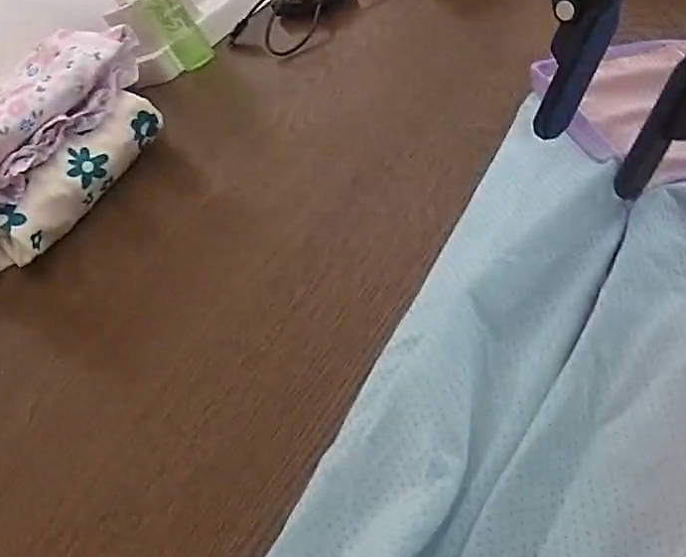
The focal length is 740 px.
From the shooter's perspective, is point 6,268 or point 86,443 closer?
point 86,443

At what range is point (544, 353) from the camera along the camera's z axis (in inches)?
9.01

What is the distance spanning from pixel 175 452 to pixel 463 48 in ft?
1.03

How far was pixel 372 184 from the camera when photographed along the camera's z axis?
0.37 meters

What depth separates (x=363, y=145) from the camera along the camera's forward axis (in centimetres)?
40.5

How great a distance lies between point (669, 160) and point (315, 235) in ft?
0.54

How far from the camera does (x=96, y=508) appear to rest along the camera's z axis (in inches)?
10.82

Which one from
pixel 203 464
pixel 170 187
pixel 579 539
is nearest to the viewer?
pixel 579 539

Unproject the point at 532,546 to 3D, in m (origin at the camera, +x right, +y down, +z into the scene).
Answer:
(0.051, 0.069, 0.183)

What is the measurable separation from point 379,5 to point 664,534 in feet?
1.70

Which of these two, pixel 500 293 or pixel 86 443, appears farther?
pixel 86 443

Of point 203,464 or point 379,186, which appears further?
point 379,186

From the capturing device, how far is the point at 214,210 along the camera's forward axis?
422mm

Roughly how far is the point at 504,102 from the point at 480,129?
1.09 inches

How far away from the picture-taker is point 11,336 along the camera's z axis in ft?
1.40

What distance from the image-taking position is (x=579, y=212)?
26.1 centimetres

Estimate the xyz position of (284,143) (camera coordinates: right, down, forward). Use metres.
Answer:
(-0.035, -0.084, 0.453)

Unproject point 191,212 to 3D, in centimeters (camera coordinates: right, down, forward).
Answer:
(-8.9, -4.1, 43.3)

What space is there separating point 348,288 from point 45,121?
10.83 inches

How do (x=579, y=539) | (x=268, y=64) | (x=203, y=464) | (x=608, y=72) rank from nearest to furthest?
(x=579, y=539), (x=203, y=464), (x=608, y=72), (x=268, y=64)

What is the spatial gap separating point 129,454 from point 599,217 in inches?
8.19

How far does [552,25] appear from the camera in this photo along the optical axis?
0.43 m

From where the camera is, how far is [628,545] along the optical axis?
6.75 inches
